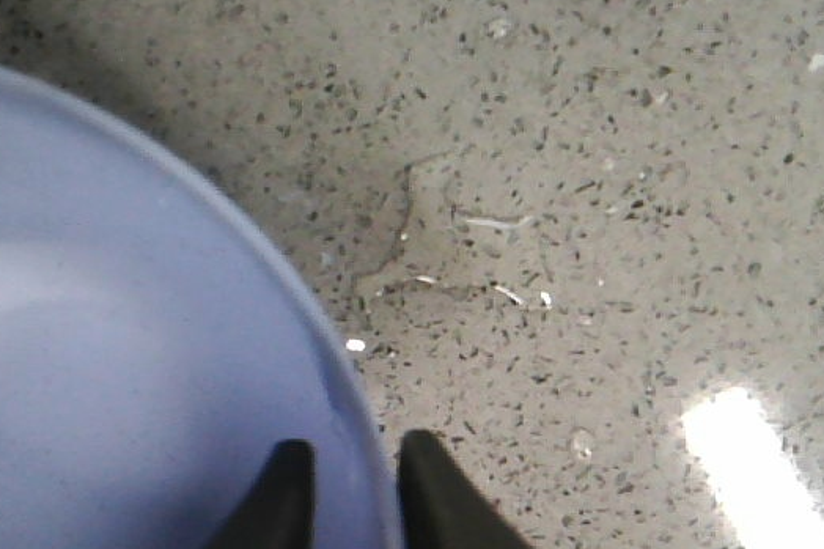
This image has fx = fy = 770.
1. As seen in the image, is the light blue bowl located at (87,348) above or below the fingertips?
Above.
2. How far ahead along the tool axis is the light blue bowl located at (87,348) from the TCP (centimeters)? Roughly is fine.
5 cm.
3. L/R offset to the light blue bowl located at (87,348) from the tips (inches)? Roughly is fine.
2 in to the left.
